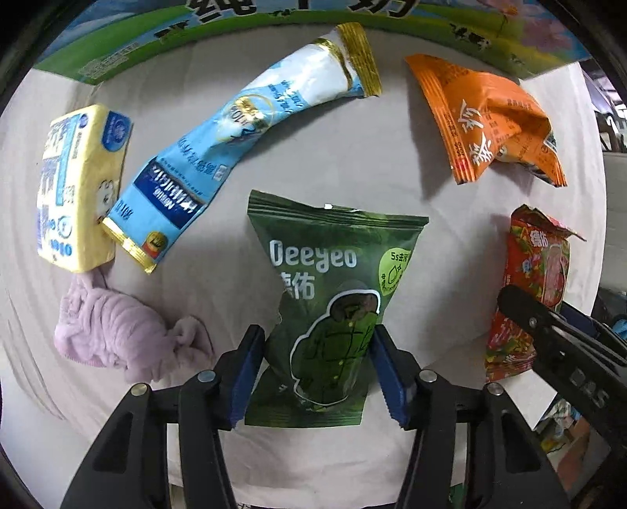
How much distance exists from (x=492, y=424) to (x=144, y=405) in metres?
0.103

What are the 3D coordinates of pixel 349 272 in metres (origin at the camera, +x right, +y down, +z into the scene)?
(0.011, 0.004, 0.084)

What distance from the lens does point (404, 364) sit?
0.077 m

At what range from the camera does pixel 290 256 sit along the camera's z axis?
0.274 ft

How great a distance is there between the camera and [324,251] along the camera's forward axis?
0.083m

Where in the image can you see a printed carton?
(297,14)

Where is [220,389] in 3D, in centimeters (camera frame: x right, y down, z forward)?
(-3.0, 4.0, 6.3)

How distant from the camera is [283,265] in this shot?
84 mm

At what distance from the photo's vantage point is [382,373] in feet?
0.279

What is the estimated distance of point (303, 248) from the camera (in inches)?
3.28

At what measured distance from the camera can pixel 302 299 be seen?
8.5 centimetres

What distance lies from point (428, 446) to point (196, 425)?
0.192 ft

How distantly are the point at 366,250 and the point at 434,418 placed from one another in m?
0.060

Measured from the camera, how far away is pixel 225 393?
6.2cm
